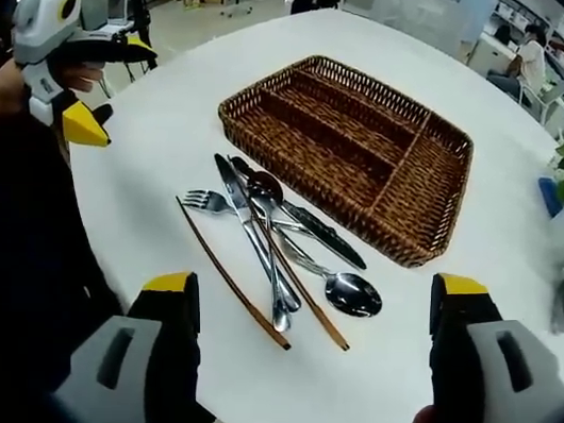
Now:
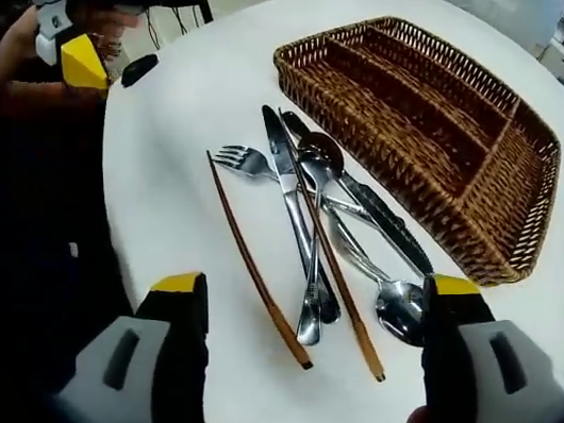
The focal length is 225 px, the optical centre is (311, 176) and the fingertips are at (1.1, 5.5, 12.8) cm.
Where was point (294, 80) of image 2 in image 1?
[237, 131]
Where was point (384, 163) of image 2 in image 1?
[312, 189]
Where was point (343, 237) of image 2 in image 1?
[291, 248]
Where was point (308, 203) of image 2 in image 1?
[261, 227]
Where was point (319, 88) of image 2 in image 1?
[257, 138]
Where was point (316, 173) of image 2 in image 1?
[264, 204]
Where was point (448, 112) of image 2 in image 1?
[362, 138]
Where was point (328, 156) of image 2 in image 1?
[270, 190]
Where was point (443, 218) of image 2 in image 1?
[362, 222]
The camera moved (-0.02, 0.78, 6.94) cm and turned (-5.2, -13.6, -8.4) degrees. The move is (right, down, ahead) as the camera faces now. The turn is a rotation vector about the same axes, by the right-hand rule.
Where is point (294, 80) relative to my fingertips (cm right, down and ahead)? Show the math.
In image 1: (237, 131)
Lens distortion: too large to triangulate
Depth by eye ≈ 22.9 cm
Right of the camera ≈ -1.9 cm
Down from the camera ≈ -10.5 cm
Offset = (right, down, depth) − fingertips = (-1.9, -10.5, 22.9) − (1.1, 5.5, 12.8) = (-3.0, -16.0, 10.1) cm
Between the fingers? no
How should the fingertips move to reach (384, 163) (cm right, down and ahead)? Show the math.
In image 1: (312, 189)
Lens distortion: too large to triangulate
Depth by eye ≈ 18.5 cm
Right of the camera ≈ 6.2 cm
Down from the camera ≈ -1.2 cm
Offset = (right, down, depth) − fingertips = (6.2, -1.2, 18.5) − (1.1, 5.5, 12.8) = (5.1, -6.7, 5.7) cm
Between the fingers? no
